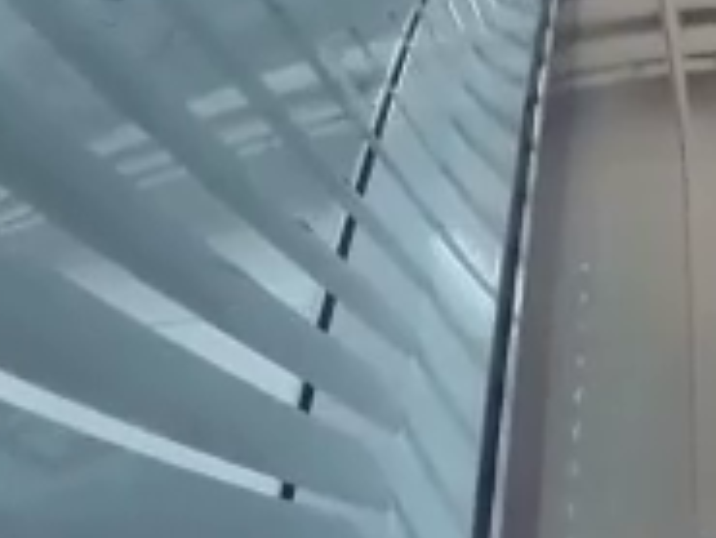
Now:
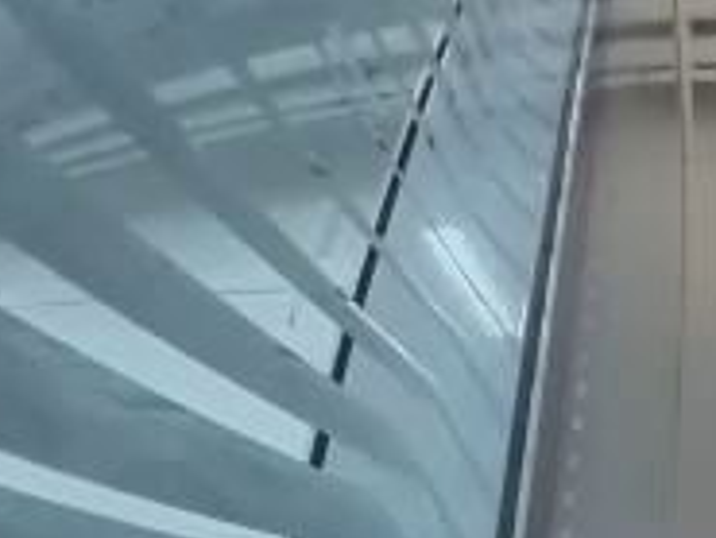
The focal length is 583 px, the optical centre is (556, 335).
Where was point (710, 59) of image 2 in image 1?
[701, 50]
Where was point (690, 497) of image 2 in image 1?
[711, 494]
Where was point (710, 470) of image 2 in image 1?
out of view
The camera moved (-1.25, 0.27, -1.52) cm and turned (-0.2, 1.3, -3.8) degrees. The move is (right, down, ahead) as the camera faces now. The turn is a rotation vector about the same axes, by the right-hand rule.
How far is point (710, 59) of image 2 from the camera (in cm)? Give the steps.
In image 1: (701, 50)
Lens distortion: too large to triangulate
Estimated depth ≈ 150.8 cm
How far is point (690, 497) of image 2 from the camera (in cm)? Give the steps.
In image 1: (711, 494)
Lens distortion: small
With the camera's turn undone = (711, 494) rotated by (0.2, -1.3, 3.8) degrees = (686, 500)
Parallax in x = 686 − 690 = -4 px, too small to triangulate
Estimated depth ≈ 131.0 cm
